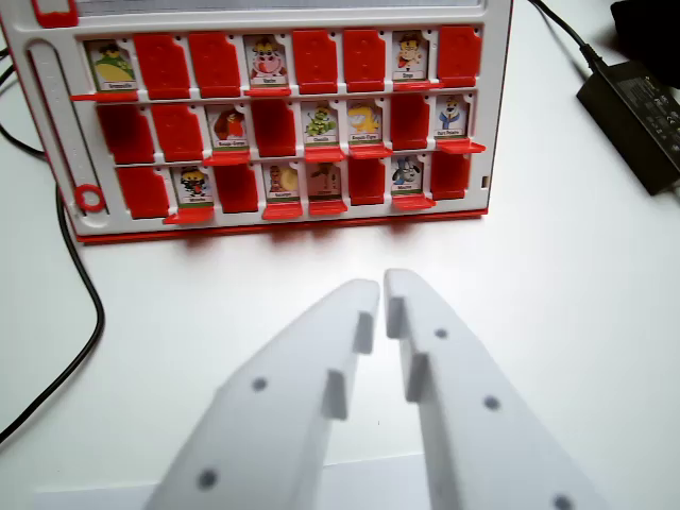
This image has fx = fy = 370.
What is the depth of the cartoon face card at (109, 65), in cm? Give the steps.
Actual span ≈ 2.4 cm
Edges: (91, 70), (129, 60)
Apparent span = √((129 - 91)² + (70 - 60)²) = 39 px
Depth = focal length · actual span / apparent span = 370 · 2.4 / 39 = 22.8 cm
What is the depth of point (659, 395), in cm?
24.1
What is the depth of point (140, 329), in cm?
25.0
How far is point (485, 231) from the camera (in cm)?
29.1
